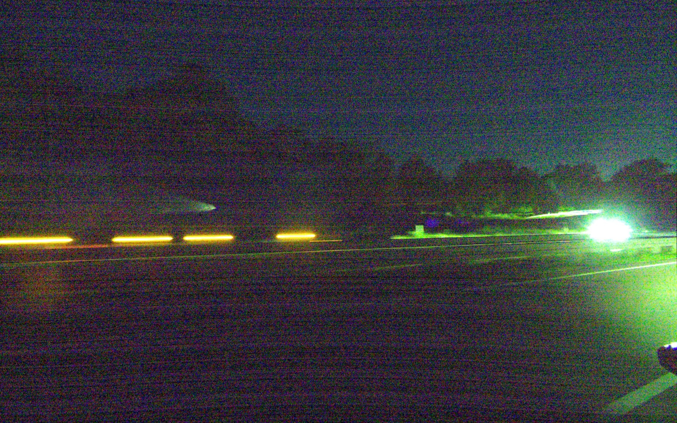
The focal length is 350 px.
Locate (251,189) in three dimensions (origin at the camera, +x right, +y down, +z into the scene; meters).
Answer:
(-3.58, -0.95, 13.84)

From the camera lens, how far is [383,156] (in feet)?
163

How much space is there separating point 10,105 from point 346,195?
2154 cm

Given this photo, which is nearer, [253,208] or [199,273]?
[199,273]

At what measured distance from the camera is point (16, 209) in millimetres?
10348

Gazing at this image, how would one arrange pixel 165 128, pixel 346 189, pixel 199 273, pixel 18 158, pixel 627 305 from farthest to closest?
pixel 165 128, pixel 346 189, pixel 18 158, pixel 627 305, pixel 199 273

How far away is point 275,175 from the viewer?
14.3 metres

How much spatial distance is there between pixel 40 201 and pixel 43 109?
18.3 m

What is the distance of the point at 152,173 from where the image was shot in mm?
12153

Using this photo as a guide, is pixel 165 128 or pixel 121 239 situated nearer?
pixel 121 239

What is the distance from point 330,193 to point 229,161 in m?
4.54

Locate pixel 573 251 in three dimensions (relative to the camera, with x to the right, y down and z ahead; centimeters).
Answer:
(716, 111, 1069)

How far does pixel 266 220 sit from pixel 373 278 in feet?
25.4

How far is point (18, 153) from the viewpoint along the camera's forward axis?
10350 millimetres

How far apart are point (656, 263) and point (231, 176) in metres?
15.0

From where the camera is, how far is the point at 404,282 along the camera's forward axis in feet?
24.7

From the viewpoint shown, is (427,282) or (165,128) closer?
(427,282)

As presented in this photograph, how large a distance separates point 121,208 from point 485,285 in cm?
1140

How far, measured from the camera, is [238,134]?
27.2m

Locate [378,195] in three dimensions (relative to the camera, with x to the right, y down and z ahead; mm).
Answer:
(6169, -2890, 56648)

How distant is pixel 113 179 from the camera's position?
11540 millimetres

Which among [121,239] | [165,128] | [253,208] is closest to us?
[121,239]

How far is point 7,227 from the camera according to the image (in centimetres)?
1026
